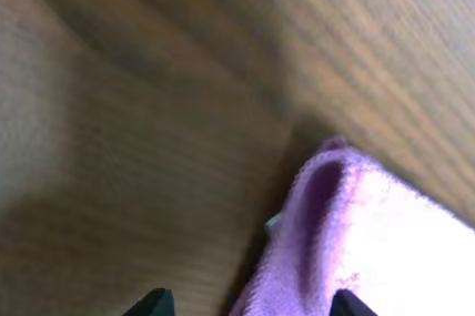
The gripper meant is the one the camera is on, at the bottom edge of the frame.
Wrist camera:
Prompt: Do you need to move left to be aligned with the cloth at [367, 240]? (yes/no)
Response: No

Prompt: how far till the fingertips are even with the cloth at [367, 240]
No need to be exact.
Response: ~0.05 meters

